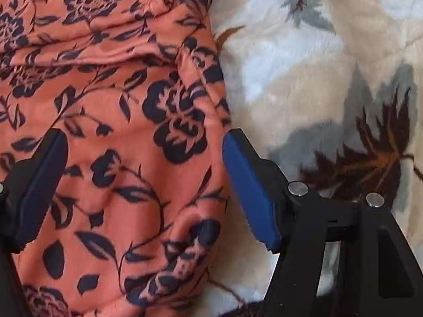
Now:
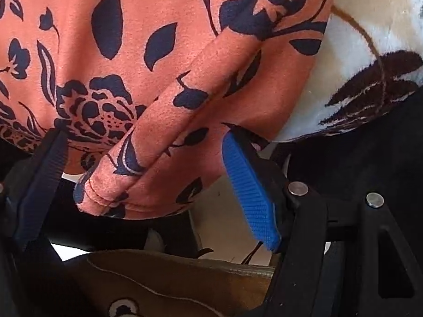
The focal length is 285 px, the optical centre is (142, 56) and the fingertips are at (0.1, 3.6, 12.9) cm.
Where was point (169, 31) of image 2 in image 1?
[94, 277]
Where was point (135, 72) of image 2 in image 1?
[71, 292]
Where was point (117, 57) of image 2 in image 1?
[59, 280]
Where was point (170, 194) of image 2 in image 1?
out of view
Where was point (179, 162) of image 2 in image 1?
out of view
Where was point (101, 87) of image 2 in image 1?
[47, 292]
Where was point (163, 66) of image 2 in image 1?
[89, 295]
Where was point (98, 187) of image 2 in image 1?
out of view
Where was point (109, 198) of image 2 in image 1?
out of view
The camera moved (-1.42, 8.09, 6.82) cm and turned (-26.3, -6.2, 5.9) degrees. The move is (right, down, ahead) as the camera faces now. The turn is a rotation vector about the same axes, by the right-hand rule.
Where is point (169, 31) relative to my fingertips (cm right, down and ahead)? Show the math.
Match in image 1: (94, 277)
Lens distortion: too large to triangulate
Depth by eye ≈ 12.9 cm
Right of the camera = (x − centre x) × depth / focal length = (169 − 142) × 12.9 / 285 = 1.2 cm
Down from the camera = (y − centre y) × depth / focal length = (31 − 56) × 12.9 / 285 = -1.1 cm
Offset = (right, down, depth) − fingertips = (1.2, -1.1, 12.9) − (0.1, 3.6, 12.9) = (1.1, -4.7, 0.0) cm
Between the fingers? no
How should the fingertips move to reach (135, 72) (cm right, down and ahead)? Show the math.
Match in image 1: (71, 292)
Lens distortion: too large to triangulate
Depth by eye ≈ 14.0 cm
Right of the camera = (x − centre x) × depth / focal length = (135 − 142) × 14.0 / 285 = -0.3 cm
Down from the camera = (y − centre y) × depth / focal length = (72 − 56) × 14.0 / 285 = 0.8 cm
Offset = (right, down, depth) − fingertips = (-0.3, 0.8, 14.0) − (0.1, 3.6, 12.9) = (-0.4, -2.8, 1.1) cm
Between the fingers? no
